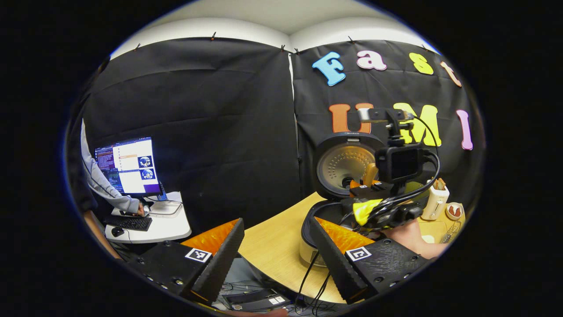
The range from the camera to the spot at 199,112 is 68 cm.
The range from the camera to the spot at 269,201 is 104 cm.
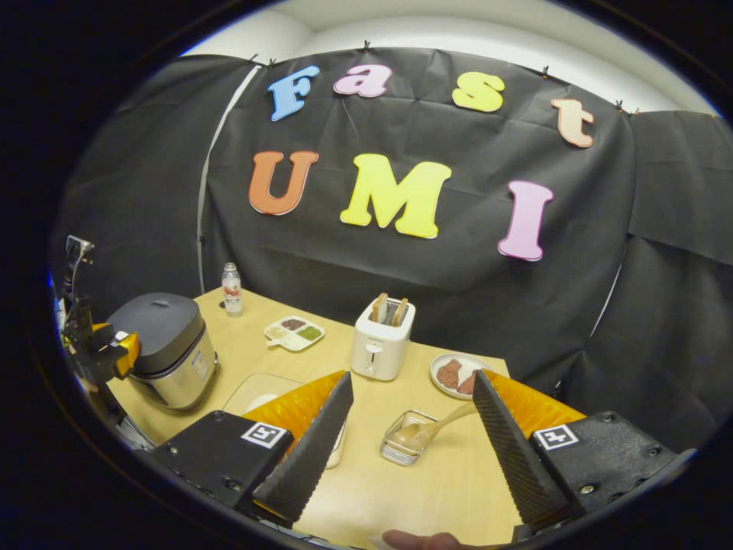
The range from the camera to the spot at 216,249 is 103 cm.
The range from the camera to the spot at 569,334 is 69 cm.
